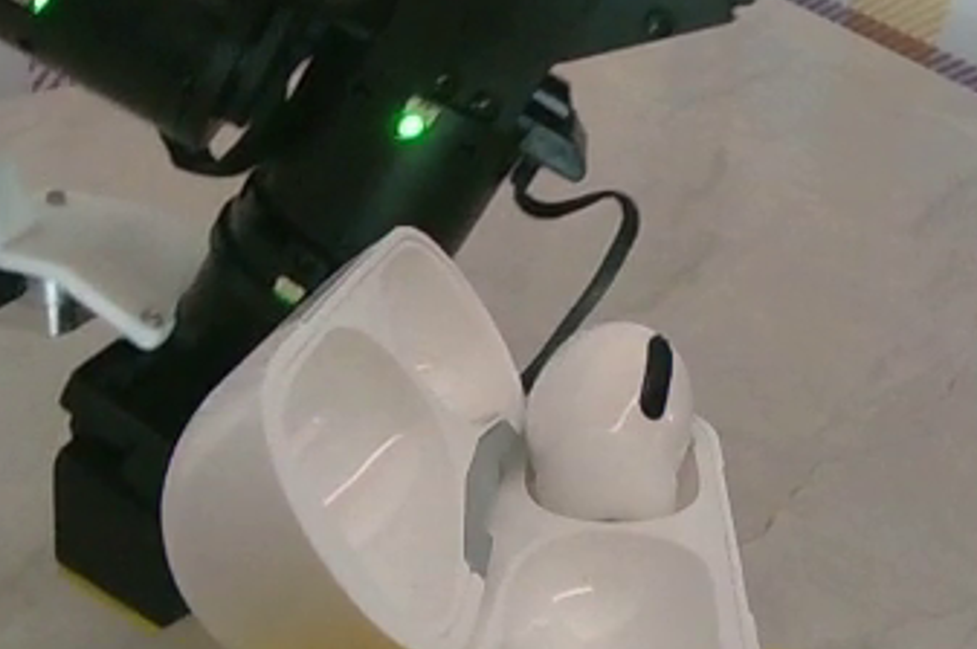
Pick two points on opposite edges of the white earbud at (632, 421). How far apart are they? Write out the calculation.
Physical size ≈ 1.5 cm
Edges: (526, 421), (691, 421)
Size in the image = 691 - 526 = 165 px
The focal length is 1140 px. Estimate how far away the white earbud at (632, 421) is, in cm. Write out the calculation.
Distance = focal length × physical size / size in the image = 1140 × 1.5 / 165 = 10.4 cm
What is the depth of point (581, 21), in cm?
22.7
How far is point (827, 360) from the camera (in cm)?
53.3
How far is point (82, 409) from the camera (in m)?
0.282
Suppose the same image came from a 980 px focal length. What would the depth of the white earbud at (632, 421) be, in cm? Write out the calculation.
Distance = focal length × physical size / size in the image = 980 × 1.5 / 165 = 8.9 cm
